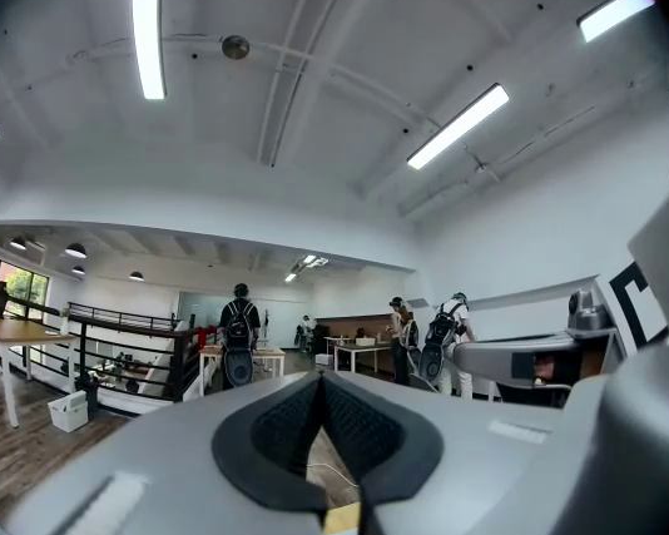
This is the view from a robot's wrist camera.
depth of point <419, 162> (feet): 6
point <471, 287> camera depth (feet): 9
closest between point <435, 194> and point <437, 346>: point <437, 346>
